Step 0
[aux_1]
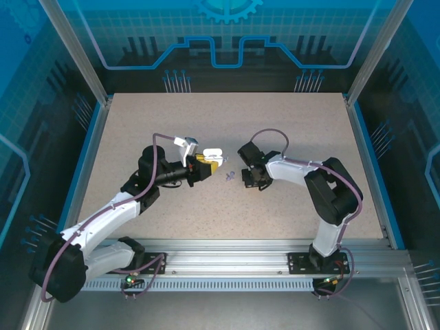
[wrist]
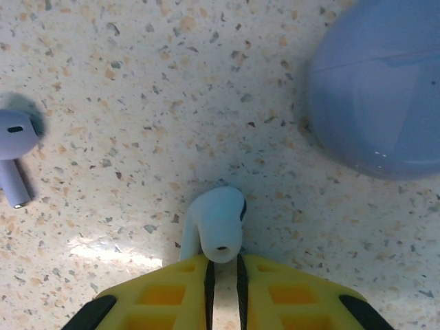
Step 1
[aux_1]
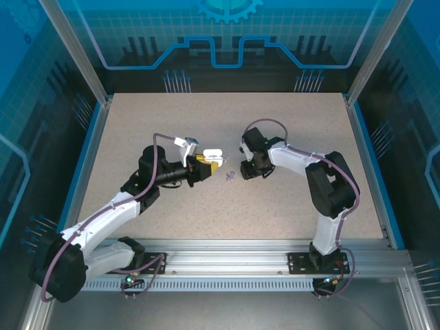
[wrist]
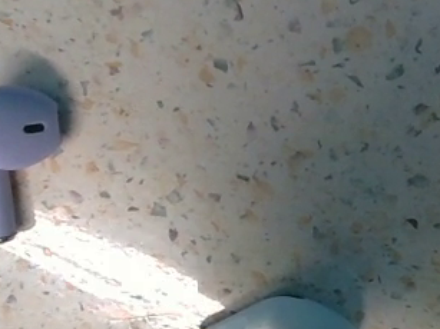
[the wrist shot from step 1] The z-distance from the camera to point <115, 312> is 12.2 cm.
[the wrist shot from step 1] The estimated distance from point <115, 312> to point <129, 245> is 1.6 cm.
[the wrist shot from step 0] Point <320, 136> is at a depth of 7.6 cm.
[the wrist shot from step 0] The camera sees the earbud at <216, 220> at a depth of 7.7 cm.
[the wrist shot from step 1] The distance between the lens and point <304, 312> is 10.8 cm.
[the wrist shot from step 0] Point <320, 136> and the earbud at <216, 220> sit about 3.8 cm from each other.
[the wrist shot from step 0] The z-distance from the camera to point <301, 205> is 8.8 cm.
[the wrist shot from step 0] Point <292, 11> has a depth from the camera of 7.8 cm.
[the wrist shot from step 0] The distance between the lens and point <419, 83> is 6.1 cm.
